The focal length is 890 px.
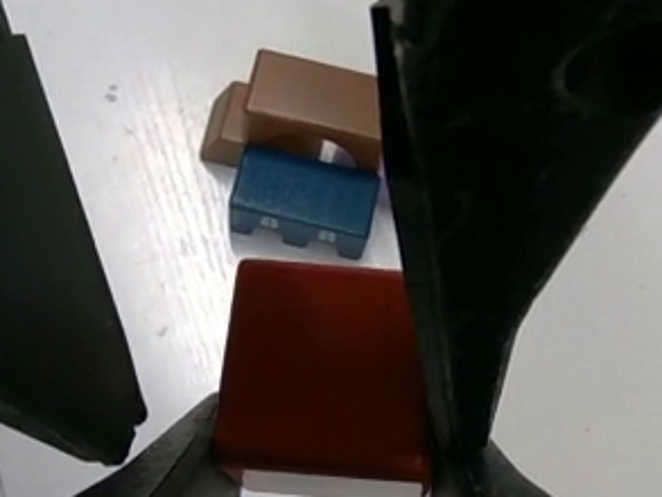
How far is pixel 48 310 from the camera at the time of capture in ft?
0.355

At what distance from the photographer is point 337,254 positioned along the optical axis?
392 mm

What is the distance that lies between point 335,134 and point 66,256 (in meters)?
0.251

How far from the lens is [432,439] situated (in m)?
0.118

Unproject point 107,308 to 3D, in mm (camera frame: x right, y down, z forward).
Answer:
(-30, 8, 122)

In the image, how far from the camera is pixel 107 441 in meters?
0.119

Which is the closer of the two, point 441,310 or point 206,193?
point 441,310

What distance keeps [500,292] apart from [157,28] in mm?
376

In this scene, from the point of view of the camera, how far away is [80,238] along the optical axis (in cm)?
11.7

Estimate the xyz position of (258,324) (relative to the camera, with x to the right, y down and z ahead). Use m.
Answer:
(-0.010, 0.011, 0.124)

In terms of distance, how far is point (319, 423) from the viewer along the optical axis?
0.387ft

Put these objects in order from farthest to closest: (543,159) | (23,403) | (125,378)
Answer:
(125,378)
(23,403)
(543,159)

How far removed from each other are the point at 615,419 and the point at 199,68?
24.6 centimetres

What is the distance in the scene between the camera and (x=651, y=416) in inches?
15.03

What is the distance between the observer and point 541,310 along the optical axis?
1.293 feet

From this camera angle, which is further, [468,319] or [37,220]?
[37,220]

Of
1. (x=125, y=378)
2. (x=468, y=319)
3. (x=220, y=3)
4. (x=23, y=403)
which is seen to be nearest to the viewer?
(x=468, y=319)

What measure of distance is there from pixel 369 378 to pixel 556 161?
6.6 cm

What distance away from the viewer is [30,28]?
1.364 ft

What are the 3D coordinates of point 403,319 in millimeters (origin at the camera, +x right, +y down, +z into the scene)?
(10, 10, 123)

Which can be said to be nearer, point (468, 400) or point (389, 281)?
point (468, 400)

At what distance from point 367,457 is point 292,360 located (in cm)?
1.7

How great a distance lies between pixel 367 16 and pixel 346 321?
1.101ft
